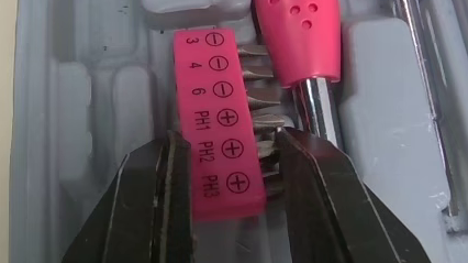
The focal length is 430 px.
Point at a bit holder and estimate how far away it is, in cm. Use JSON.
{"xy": [216, 101], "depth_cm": 10.4}
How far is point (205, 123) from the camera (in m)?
0.10
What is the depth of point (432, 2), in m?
0.11
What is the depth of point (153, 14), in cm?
11.2
